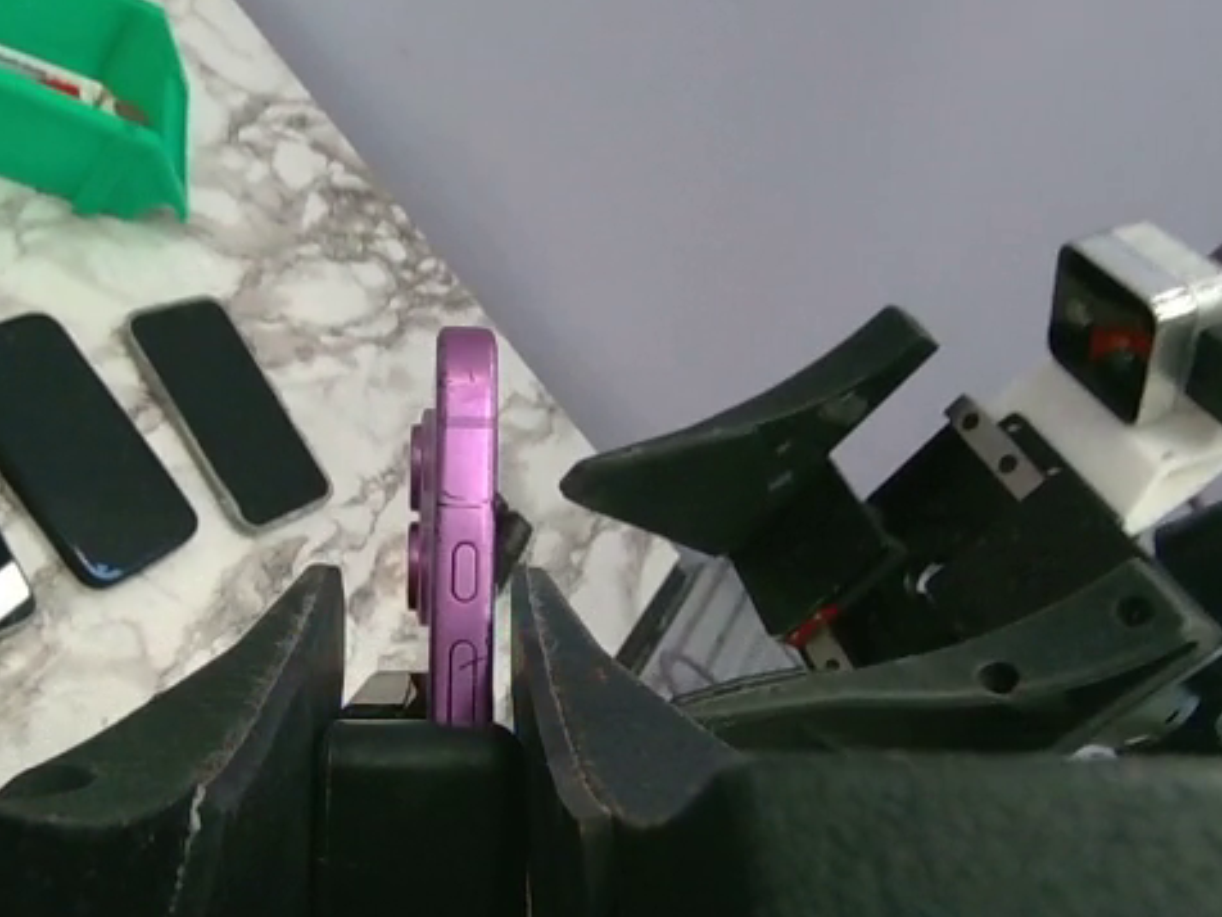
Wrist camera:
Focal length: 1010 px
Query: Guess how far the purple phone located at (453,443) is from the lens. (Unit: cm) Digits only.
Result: 12.6
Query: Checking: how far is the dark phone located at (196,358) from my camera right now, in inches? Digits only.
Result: 23.7
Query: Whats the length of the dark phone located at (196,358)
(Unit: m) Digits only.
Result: 0.147
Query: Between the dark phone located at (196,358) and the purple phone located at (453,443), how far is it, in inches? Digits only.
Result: 20.0
